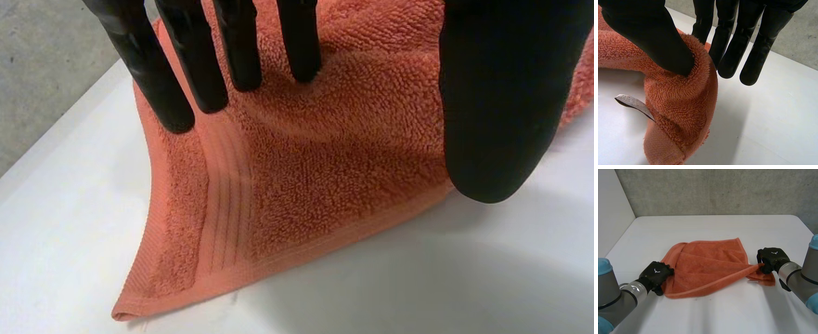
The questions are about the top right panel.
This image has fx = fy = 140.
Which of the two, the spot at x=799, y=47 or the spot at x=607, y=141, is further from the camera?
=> The spot at x=799, y=47.
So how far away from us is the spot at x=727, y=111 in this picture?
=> About 7.6 inches.
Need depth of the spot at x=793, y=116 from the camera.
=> About 9.1 inches.
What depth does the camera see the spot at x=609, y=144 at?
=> About 4.5 inches.
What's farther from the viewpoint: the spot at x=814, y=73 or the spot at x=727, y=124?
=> The spot at x=814, y=73.
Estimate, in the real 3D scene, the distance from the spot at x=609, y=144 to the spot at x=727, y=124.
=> About 4.9 inches.
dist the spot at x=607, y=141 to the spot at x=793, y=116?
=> About 10.3 inches.
